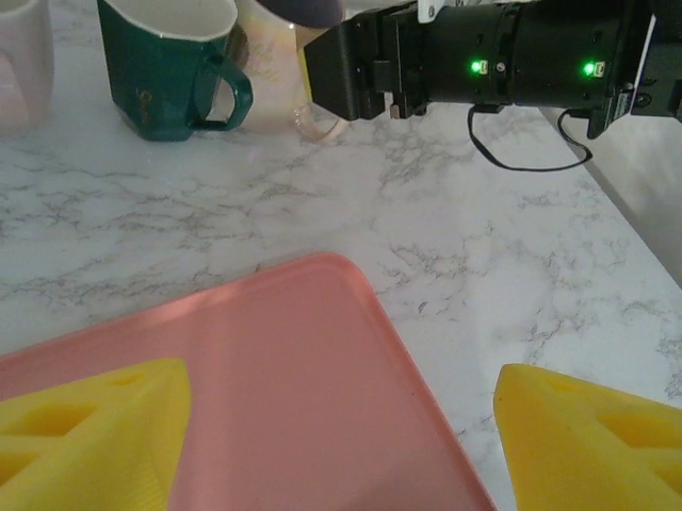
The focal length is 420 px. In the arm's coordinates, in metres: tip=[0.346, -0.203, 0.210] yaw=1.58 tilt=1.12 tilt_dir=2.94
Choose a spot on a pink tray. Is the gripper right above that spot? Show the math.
Pink tray: at (318, 417)
Where the gripper would land: (213, 460)
Error right in the image: about 0.065 m
Error up in the image: about 0.030 m
Image right, in the arm's axes = (cos(yaw), sin(yaw)) = (cos(1.58), sin(1.58)) = (-0.009, 1.000)
Image up, in the arm's axes = (-sin(yaw), cos(yaw)) = (-1.000, -0.009)
Move = error right * image right + error up * image up = 0.065 * (-0.009, 1.000) + 0.030 * (-1.000, -0.009) = (-0.031, 0.065) m
Target = tip + move = (0.346, -0.203) + (-0.031, 0.065) = (0.315, -0.138) m
Distance to move = sqrt((-0.031)^2 + 0.065^2) = 0.072 m
Lined up (within 0.02 m)? 0.072 >= 0.02, so no
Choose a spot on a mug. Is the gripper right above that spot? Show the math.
Mug: at (166, 47)
Where the gripper would land: (213, 460)
Error right in the image: about -0.081 m
Error up in the image: about 0.214 m
Image right, in the arm's axes = (cos(yaw), sin(yaw)) = (cos(1.58), sin(1.58)) = (-0.009, 1.000)
Image up, in the arm's axes = (-sin(yaw), cos(yaw)) = (-1.000, -0.009)
Move = error right * image right + error up * image up = -0.081 * (-0.009, 1.000) + 0.214 * (-1.000, -0.009) = (-0.213, -0.083) m
Target = tip + move = (0.346, -0.203) + (-0.213, -0.083) = (0.133, -0.286) m
Distance to move = sqrt((-0.213)^2 + (-0.083)^2) = 0.229 m
Lined up (within 0.02 m)? 0.229 >= 0.02, so no
